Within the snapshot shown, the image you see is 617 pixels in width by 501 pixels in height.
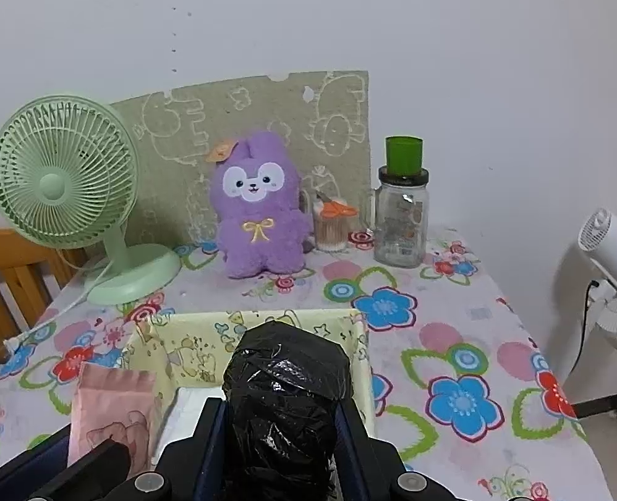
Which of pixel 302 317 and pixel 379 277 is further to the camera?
pixel 379 277

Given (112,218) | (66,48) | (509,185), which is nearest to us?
(112,218)

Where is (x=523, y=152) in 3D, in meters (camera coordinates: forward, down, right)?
(0.615, -0.196, 0.398)

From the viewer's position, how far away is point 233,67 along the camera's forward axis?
0.550 metres

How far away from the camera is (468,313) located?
0.451m

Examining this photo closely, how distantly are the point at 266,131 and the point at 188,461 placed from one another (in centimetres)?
57.9

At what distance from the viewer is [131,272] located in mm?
560

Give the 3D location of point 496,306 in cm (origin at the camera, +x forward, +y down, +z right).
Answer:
(46.1, 6.6, 25.2)

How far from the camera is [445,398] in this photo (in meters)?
0.333

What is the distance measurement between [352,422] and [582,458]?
0.319m

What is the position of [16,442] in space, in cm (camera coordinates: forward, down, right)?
(28.4, 19.7, -31.9)

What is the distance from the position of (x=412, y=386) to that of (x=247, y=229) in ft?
1.019

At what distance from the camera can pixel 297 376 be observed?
0.350ft

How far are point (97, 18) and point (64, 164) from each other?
12.42 inches

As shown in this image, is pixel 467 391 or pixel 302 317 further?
pixel 467 391

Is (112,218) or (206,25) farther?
(206,25)

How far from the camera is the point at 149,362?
0.304 metres

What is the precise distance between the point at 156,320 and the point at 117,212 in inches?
8.46

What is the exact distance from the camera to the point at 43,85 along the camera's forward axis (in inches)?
20.56

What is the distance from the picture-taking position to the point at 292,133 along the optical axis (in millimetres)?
605

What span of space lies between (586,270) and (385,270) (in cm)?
56.8

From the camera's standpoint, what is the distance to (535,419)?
0.973 feet

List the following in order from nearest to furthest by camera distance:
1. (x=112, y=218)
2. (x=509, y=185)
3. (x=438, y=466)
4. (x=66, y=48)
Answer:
(x=438, y=466) → (x=112, y=218) → (x=66, y=48) → (x=509, y=185)
